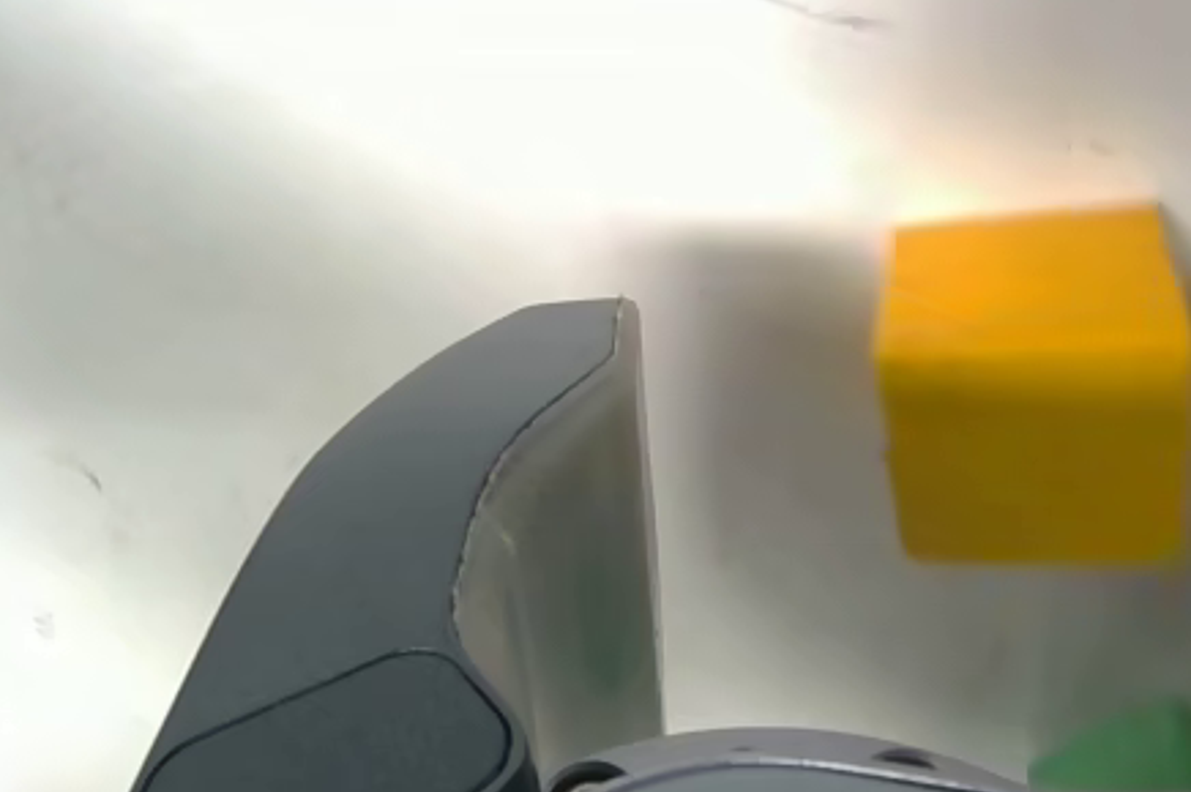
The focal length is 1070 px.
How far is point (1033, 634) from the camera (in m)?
0.22
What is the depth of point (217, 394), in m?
0.24
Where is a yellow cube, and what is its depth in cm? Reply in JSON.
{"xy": [1036, 364], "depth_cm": 14.2}
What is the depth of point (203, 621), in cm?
29.9
